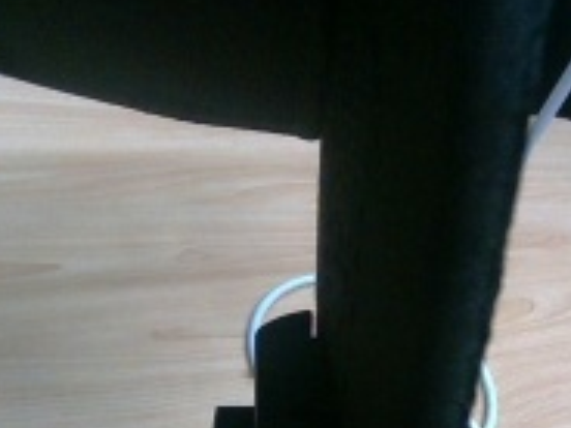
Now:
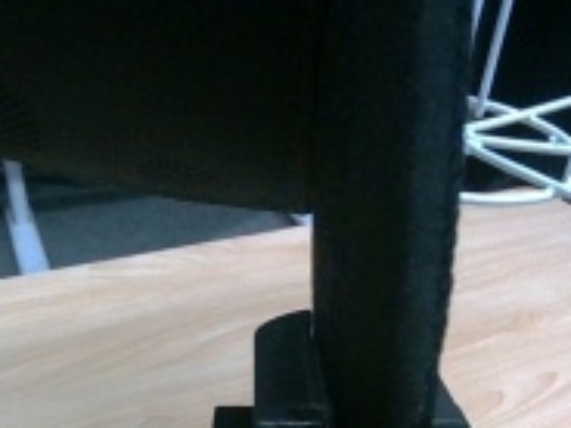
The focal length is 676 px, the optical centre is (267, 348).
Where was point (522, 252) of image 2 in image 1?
[560, 178]
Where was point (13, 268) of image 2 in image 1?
out of view
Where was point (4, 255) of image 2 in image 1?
out of view
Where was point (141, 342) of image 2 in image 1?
[179, 175]
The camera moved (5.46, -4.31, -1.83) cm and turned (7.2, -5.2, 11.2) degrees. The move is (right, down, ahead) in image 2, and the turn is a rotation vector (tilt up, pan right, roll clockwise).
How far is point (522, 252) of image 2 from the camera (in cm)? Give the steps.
Match in image 1: (560, 178)
Lens distortion: small
Without the rotation = (560, 178) rotated by (-7.2, 5.2, -11.2) degrees = (594, 201)
Disparity in x = 594 - 522 = 72 px
Pixels from centre = 594 - 267 = 327 px
Depth = (focal length * move right - pixels from centre * move ahead) / disparity = (676 * 5.46 - 327 * (-1.83)) / 72 = (3690.96 - (-598.41)) / 72 = 4289.37 / 72 = 59.6 cm
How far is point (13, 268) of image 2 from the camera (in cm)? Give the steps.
Match in image 1: out of view, so can't triangulate
Depth: about 156.5 cm
